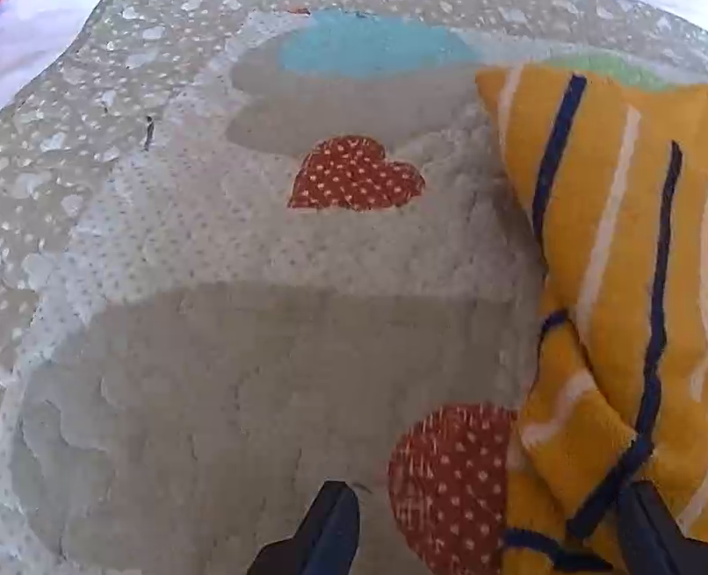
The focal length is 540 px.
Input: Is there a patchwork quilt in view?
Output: yes
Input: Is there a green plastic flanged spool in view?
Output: no
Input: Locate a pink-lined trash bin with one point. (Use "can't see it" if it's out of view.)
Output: can't see it
